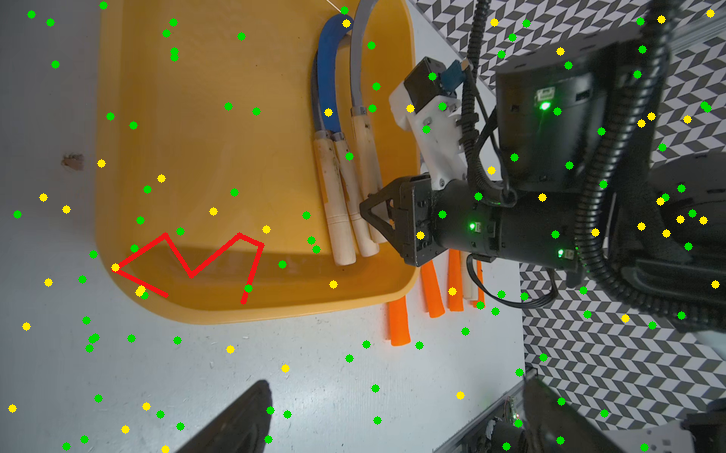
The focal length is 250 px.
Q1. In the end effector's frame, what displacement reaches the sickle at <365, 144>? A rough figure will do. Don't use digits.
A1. Left by one centimetre, then up by five centimetres, then forward by twenty-three centimetres.

